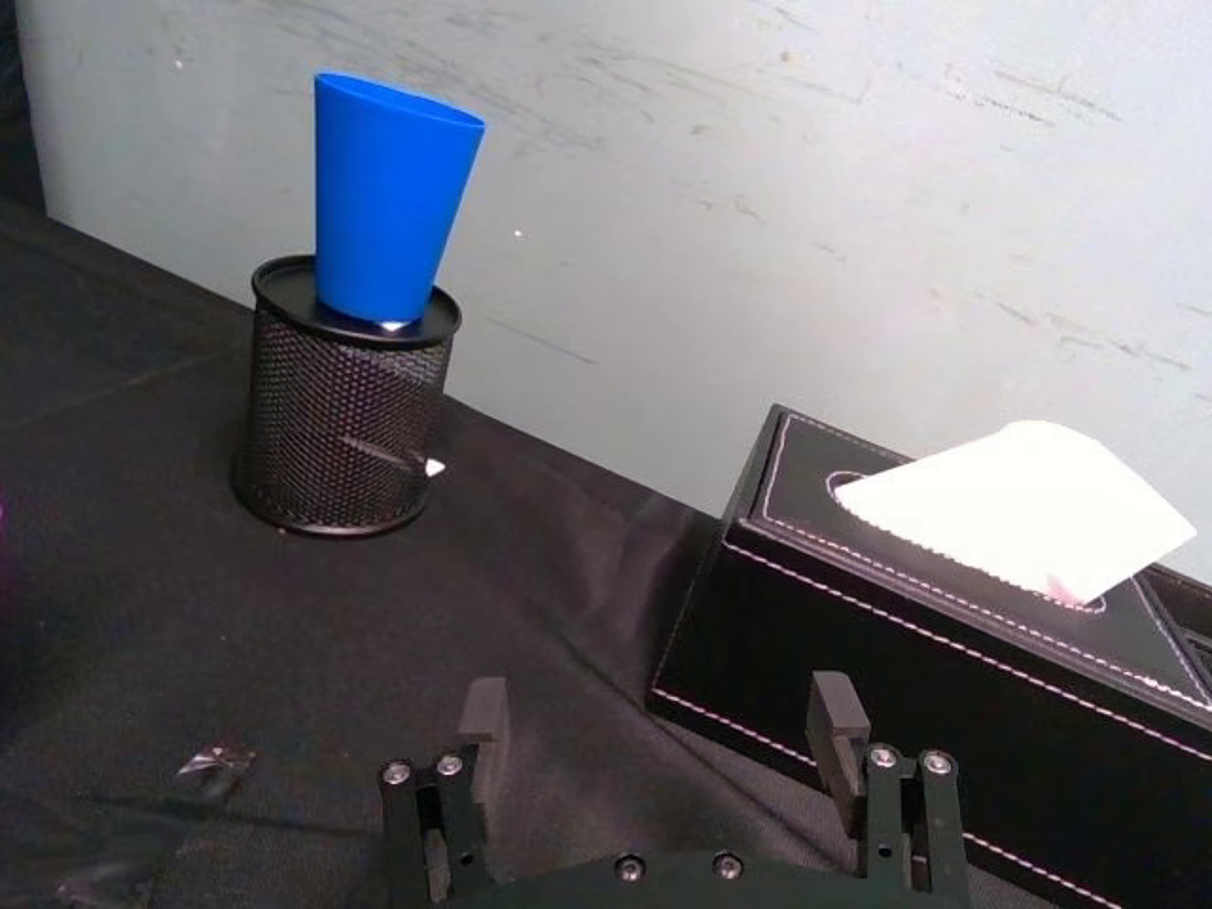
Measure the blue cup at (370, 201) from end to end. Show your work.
Real size ≈ 9.4 cm
Edges: (339, 309), (403, 91)
Size in the image = √((403 - 339)² + (309 - 91)²) = 227 px
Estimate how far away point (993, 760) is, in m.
0.258
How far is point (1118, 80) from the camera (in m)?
0.505
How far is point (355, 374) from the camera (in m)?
0.286
